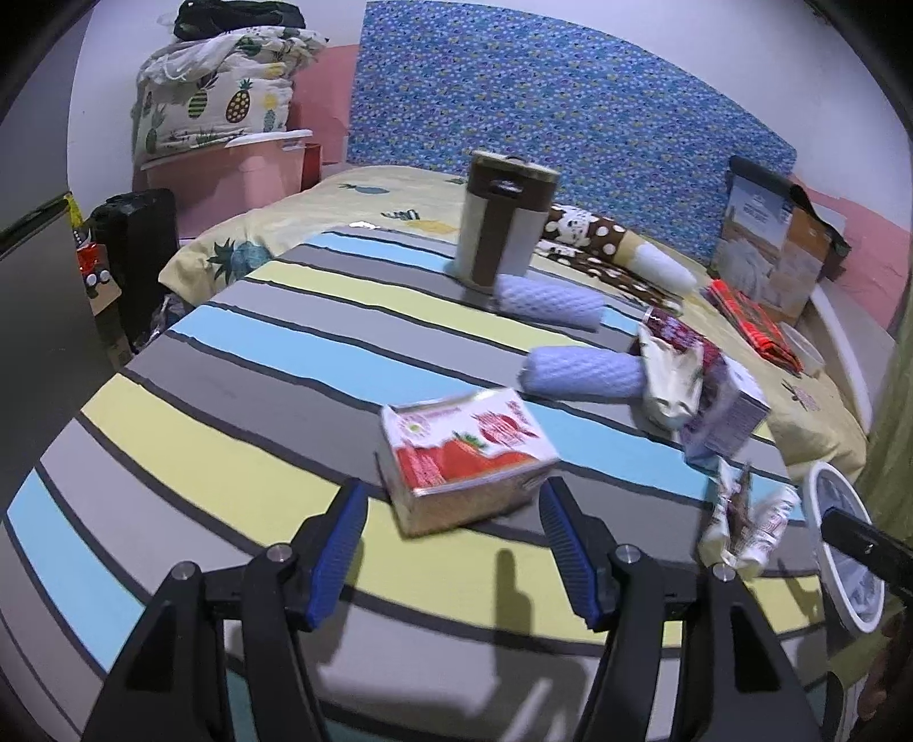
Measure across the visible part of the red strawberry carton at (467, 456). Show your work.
Actual size ≈ 5.9 cm
Edge pixels: (453, 398), (482, 519)
Size in the image = √((482 − 453)² + (519 − 398)²) = 124 px
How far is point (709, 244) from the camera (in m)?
1.134
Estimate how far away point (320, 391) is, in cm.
20.0
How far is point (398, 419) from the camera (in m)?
0.154
